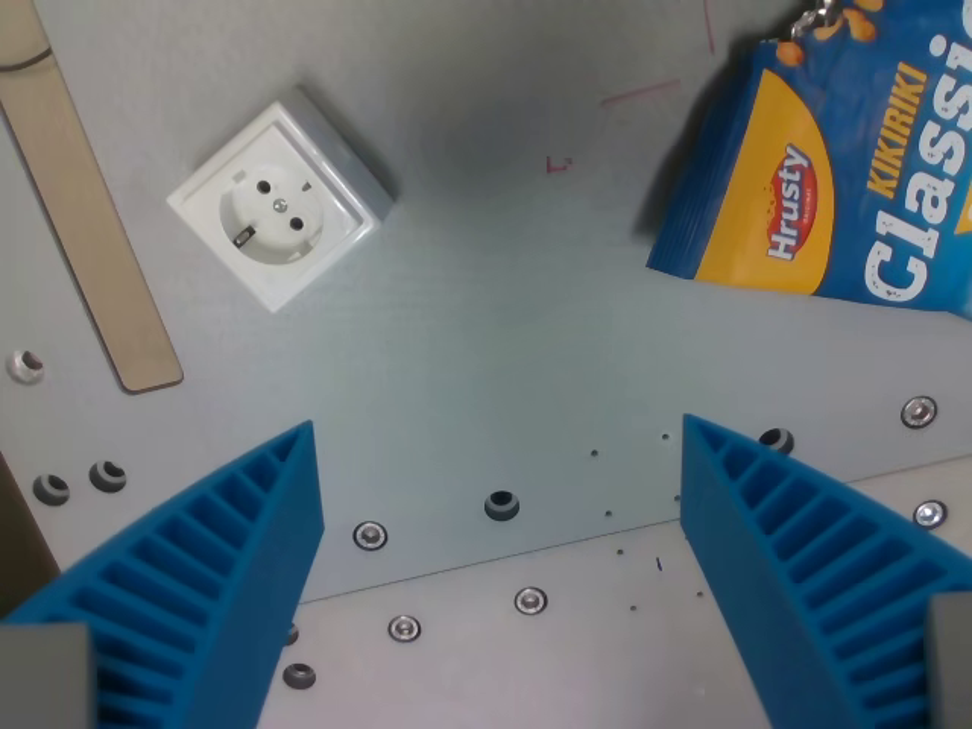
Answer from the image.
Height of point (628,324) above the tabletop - 0 millimeters
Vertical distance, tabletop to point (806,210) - 40 millimeters
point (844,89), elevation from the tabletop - 36 millimeters
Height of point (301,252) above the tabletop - 43 millimeters
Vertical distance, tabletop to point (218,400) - 0 millimeters
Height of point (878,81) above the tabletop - 35 millimeters
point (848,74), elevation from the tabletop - 35 millimeters
